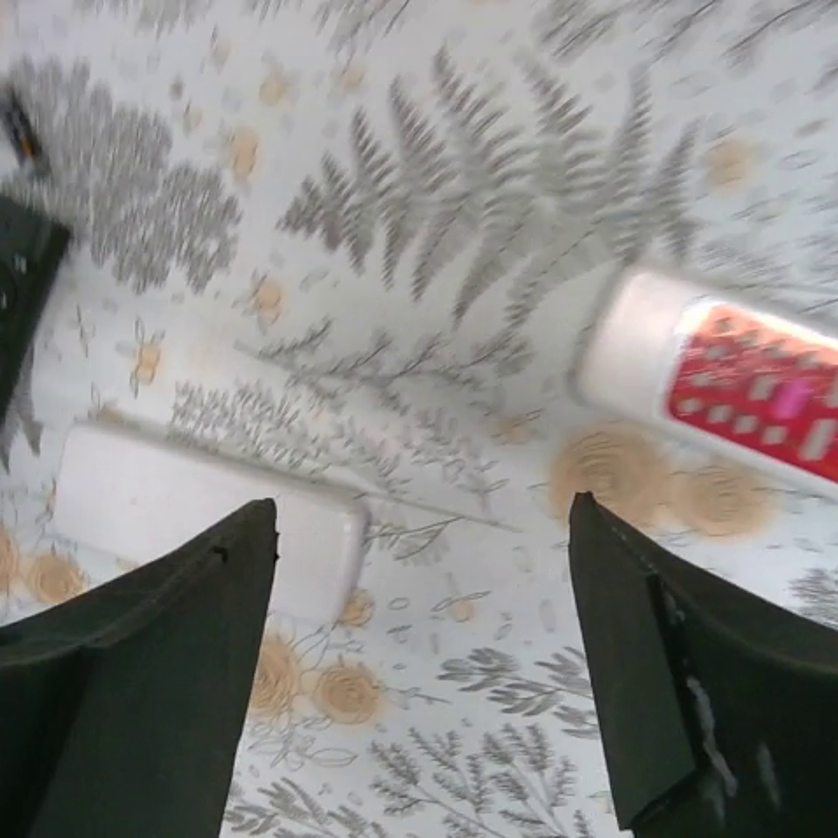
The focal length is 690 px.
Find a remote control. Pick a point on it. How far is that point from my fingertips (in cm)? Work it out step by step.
Where the fingertips would meet: at (421, 517), depth ≈ 14.9 cm
Remote control: at (191, 509), depth ≈ 27.9 cm
Forward = object depth - fingertip depth = 27.9 - 14.9 = 13.0 cm
Right of the fingertips ≈ -9.4 cm
Down from the fingertips ≈ 1.4 cm
Straight-line distance = √(forward² + right² + down²) = √(13.0² + (-9.4)² + 1.4²) = 16.1 cm
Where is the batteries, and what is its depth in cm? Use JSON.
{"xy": [16, 123], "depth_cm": 28.8}
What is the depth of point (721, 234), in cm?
24.2
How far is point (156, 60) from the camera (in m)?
0.277
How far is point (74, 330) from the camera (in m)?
0.300
